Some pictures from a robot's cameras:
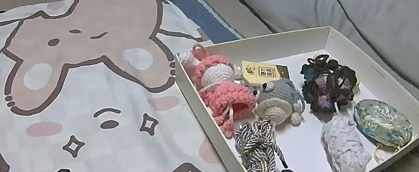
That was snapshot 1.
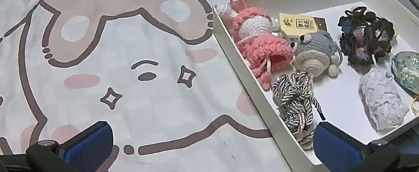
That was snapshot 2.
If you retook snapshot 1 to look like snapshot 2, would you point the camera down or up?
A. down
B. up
A
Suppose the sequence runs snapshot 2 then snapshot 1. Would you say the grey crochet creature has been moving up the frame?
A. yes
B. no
B
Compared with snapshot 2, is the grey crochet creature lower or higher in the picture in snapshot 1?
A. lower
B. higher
A
